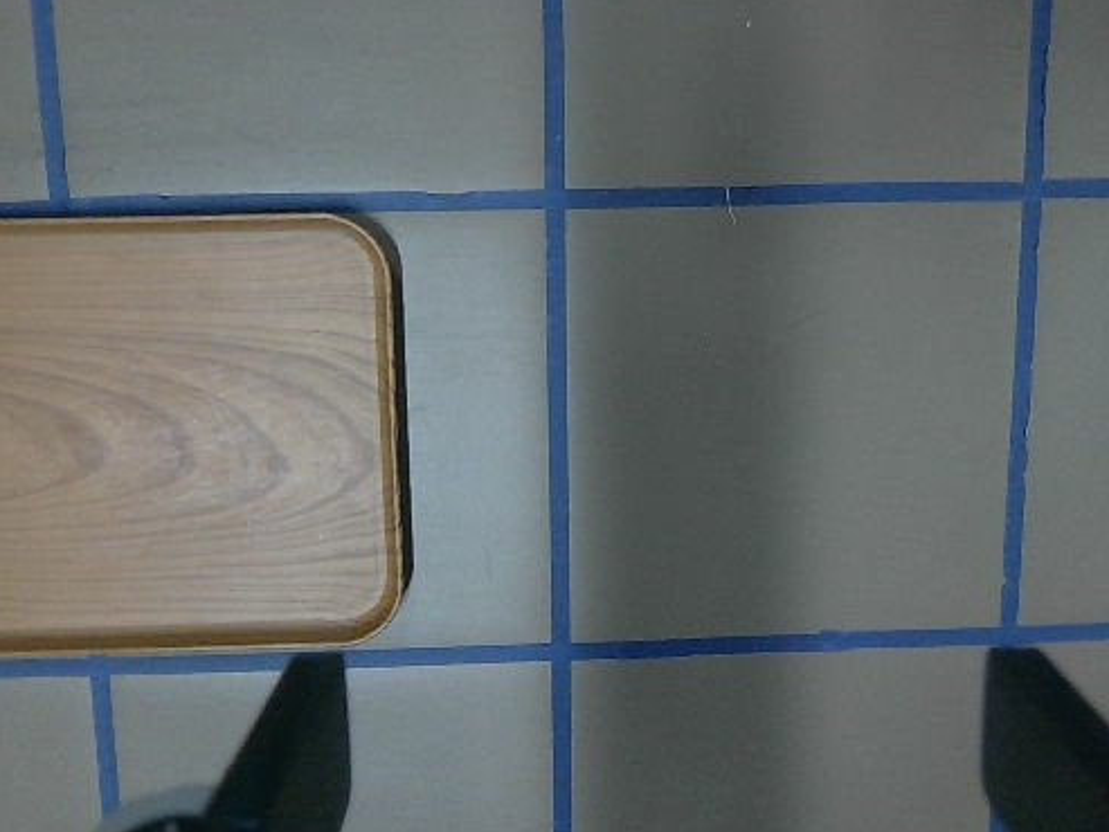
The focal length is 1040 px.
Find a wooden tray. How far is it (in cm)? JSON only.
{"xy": [97, 432], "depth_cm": 52.6}
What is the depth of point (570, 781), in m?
0.567
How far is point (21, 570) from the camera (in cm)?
53.5
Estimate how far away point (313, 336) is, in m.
0.524
